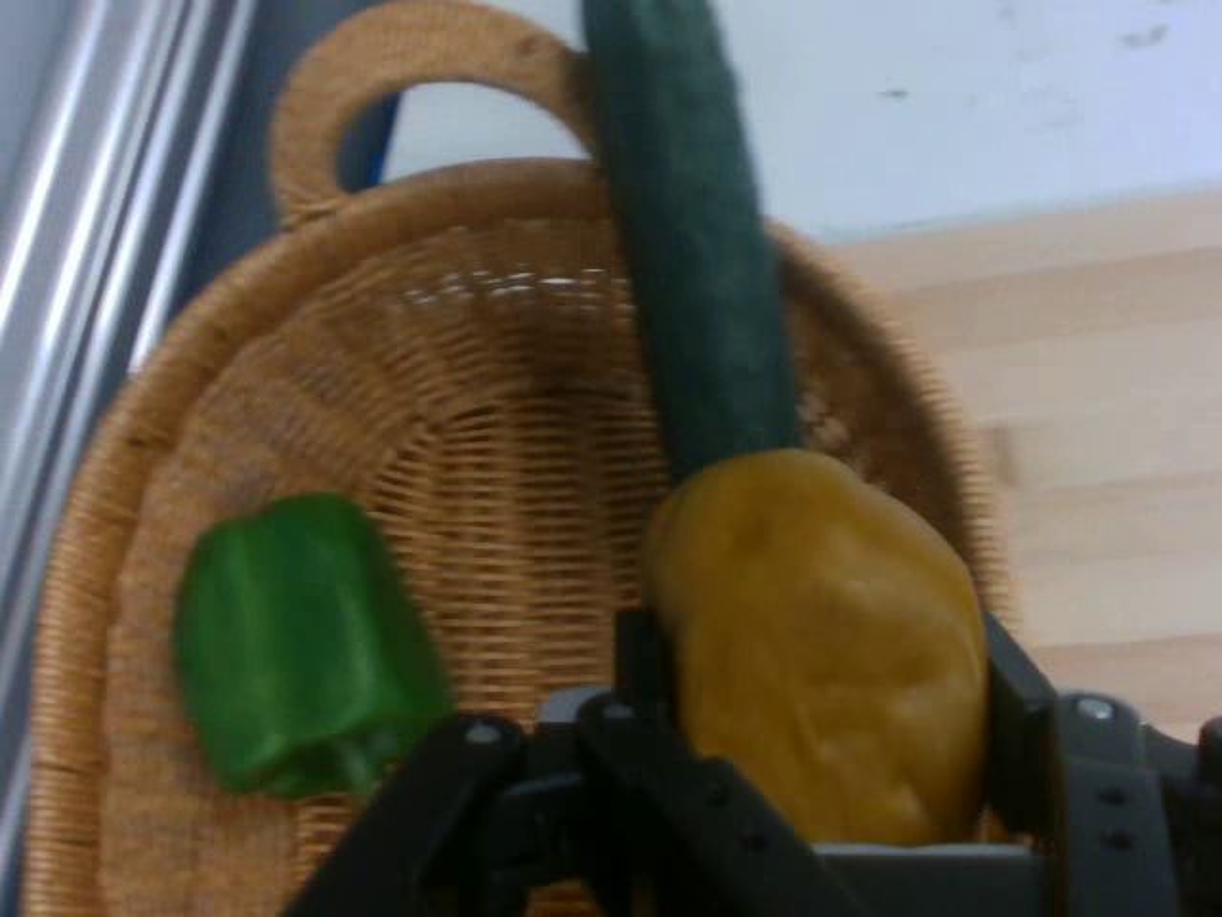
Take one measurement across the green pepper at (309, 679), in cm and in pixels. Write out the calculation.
Actual span ≈ 8.4 cm
Edges: (241, 519), (358, 792)
Apparent span = √((358 − 241)² + (792 − 519)²) = 297 px
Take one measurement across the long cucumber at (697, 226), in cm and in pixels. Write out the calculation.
Actual span ≈ 3.4 cm
Edges: (623, 243), (761, 213)
Apparent span = √((761 − 623)² + (243 − 213)²) = 141 px
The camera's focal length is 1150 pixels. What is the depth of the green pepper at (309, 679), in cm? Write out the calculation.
Distance = focal length × actual span / apparent span = 1150 × 8.4 / 297 = 32.5 cm
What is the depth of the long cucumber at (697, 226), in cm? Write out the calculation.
Distance = focal length × actual span / apparent span = 1150 × 3.4 / 141 = 27.7 cm
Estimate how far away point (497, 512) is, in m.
0.374
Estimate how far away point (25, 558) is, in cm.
48.1
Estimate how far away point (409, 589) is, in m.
0.370
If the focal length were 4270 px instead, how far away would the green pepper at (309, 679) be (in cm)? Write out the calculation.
Distance = focal length × actual span / apparent span = 4270 × 8.4 / 297 = 120.8 cm
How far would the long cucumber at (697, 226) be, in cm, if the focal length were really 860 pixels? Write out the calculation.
Distance = focal length × actual span / apparent span = 860 × 3.4 / 141 = 20.7 cm
